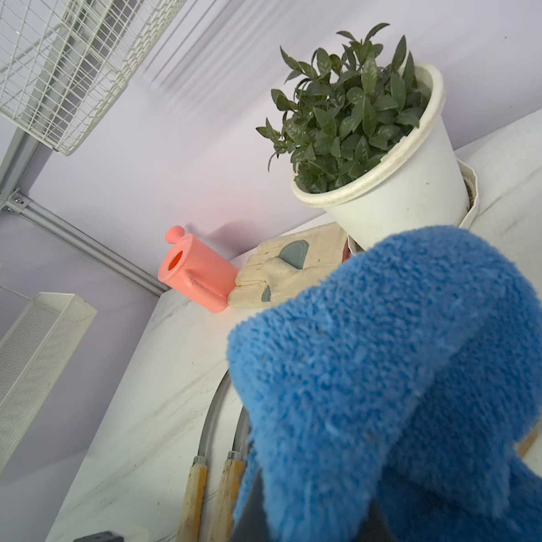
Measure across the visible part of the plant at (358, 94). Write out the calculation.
Real span ≈ 15.0 cm
Endpoints: (266, 137), (414, 69)
Apparent span = √((414 − 266)² + (137 − 69)²) = 163 px
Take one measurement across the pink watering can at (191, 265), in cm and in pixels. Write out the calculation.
Real span ≈ 12.8 cm
Endpoints: (169, 252), (231, 290)
Apparent span = √((231 − 169)² + (290 − 252)²) = 73 px
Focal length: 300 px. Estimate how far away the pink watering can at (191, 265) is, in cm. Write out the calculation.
Depth = focal length × real span / apparent span = 300 × 12.8 / 73 = 52.6 cm
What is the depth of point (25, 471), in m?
0.589
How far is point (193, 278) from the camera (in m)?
0.504
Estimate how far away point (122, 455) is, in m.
0.535
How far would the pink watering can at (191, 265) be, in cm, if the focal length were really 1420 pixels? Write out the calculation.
Depth = focal length × real span / apparent span = 1420 × 12.8 / 73 = 249.0 cm
